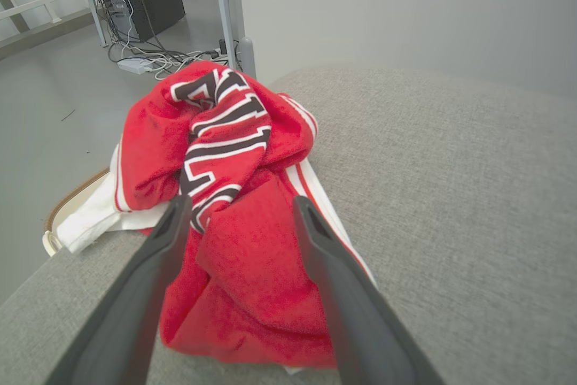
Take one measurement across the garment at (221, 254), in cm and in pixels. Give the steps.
Actual size ≈ 13.6 cm
Opposite edges: (166, 345), (308, 112)
Size in the image = √((308 - 166)² + (345 - 112)²) = 273 px
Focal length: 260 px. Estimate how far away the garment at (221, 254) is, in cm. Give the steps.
Depth = focal length × actual size / size in the image = 260 × 13.6 / 273 = 13.0 cm
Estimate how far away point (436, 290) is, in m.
0.115
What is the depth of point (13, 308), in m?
0.158
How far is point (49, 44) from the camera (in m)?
1.789
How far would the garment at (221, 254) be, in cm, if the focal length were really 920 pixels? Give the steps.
Depth = focal length × actual size / size in the image = 920 × 13.6 / 273 = 45.8 cm
